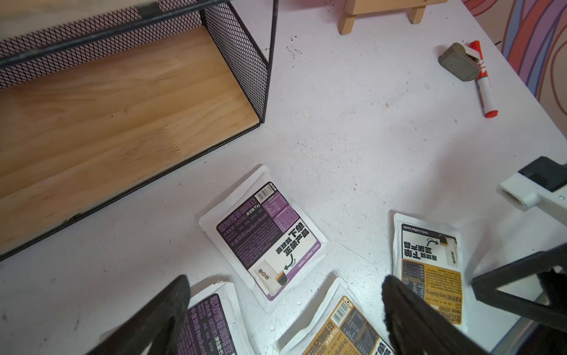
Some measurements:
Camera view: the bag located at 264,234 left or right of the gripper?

Left.

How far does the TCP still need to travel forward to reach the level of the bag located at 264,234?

Roughly 106 mm.

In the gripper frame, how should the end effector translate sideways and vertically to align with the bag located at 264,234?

Left 22 mm / down 66 mm.

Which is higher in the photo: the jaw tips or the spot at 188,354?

The jaw tips.

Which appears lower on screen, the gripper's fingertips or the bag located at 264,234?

The gripper's fingertips.

